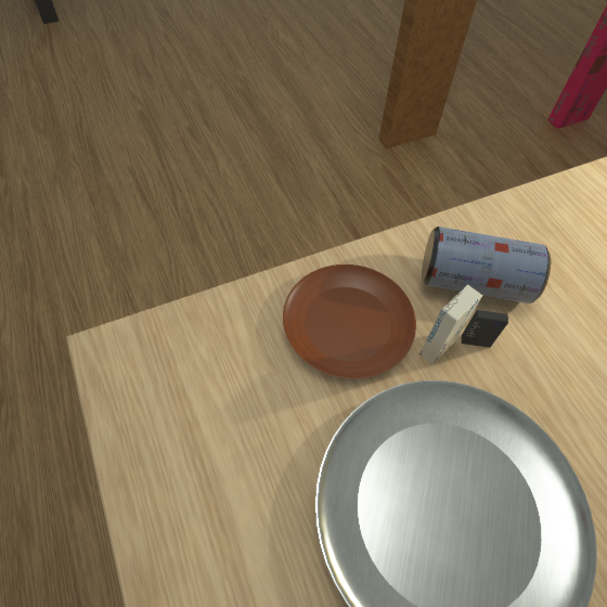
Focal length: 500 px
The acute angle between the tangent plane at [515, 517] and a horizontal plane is 0 deg.
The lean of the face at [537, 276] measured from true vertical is 45 deg.
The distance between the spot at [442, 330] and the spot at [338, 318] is 0.120 metres.
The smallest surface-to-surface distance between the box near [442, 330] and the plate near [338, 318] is 0.011 metres.
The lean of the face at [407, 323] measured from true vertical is 63 deg.
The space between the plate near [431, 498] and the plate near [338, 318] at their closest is 0.019 metres.
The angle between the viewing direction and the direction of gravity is 33 deg.
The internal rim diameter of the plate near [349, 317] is 0.140 metres.
